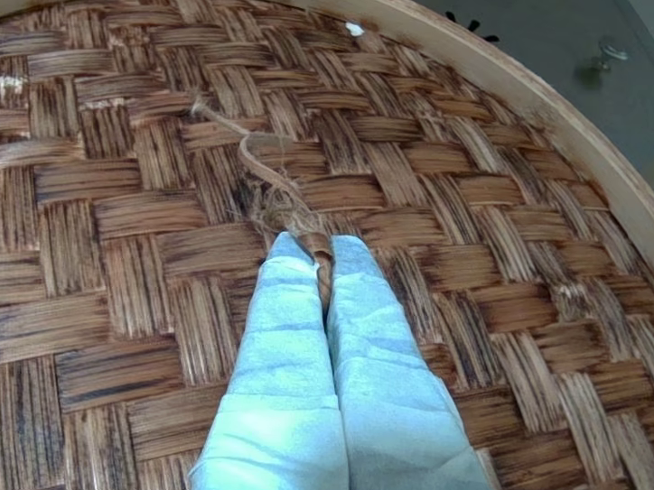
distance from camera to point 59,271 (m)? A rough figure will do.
0.13 m
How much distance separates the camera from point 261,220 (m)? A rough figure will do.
0.15 m
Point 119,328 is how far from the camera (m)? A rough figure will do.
0.13 m
